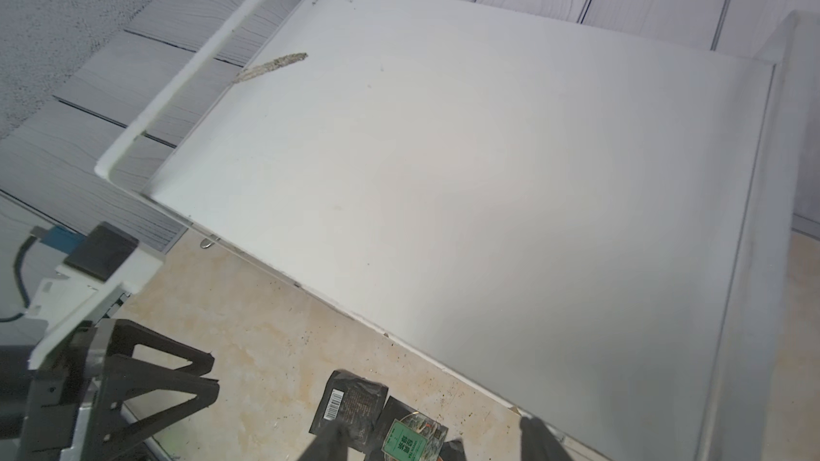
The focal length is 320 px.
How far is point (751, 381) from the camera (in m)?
0.095
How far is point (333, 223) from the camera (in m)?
0.159
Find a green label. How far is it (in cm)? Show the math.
Position in the image: (405, 444)
Opposite edges: (387, 434), (420, 455)
Span in pixels = √((420 − 387)² + (455 − 434)²) = 39 px
True span ≈ 4.8 cm
Depth = focal length × true span / span in pixels = 320 × 4.8 / 39 = 39.4 cm
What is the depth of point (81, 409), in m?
0.201
